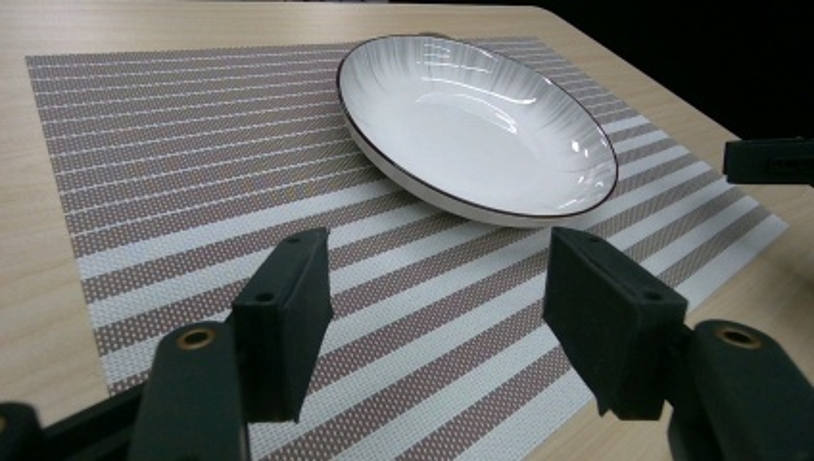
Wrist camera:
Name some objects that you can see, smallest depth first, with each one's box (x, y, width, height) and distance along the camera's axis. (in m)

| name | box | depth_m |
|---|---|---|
| striped placemat | [27, 38, 758, 421] | 0.203 |
| white bowl | [336, 36, 282, 191] | 0.293 |

